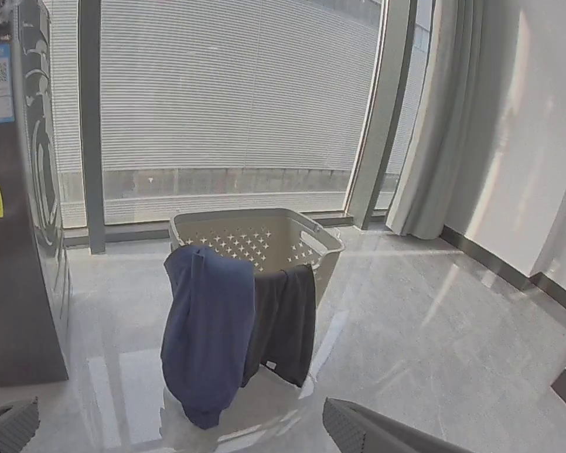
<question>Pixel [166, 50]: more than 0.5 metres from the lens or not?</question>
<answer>Yep.</answer>
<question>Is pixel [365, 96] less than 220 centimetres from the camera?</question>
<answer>Yep.</answer>
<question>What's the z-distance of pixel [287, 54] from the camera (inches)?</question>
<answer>53.5 inches.</answer>
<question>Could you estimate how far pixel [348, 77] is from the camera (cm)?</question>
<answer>161.5 centimetres.</answer>
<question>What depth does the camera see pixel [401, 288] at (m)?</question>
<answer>1.373 metres.</answer>
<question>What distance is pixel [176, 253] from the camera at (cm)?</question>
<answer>54.0 centimetres.</answer>
